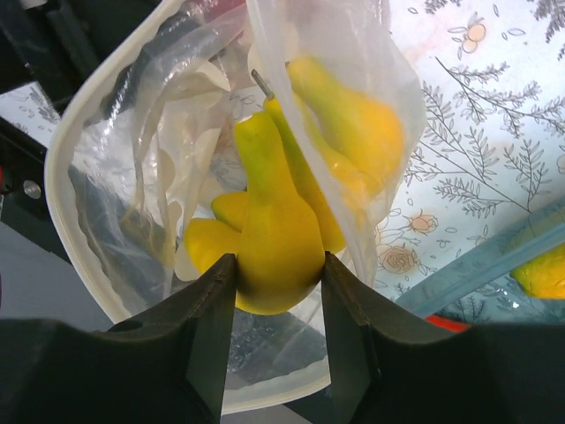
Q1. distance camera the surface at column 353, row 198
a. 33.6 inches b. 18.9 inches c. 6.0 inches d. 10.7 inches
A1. c.

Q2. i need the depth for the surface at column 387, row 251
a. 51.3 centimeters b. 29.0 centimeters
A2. b.

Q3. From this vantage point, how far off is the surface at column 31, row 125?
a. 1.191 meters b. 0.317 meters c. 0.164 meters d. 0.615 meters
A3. b.

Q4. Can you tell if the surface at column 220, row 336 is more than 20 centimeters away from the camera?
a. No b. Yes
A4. a.

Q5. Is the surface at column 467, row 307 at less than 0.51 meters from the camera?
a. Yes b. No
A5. a.

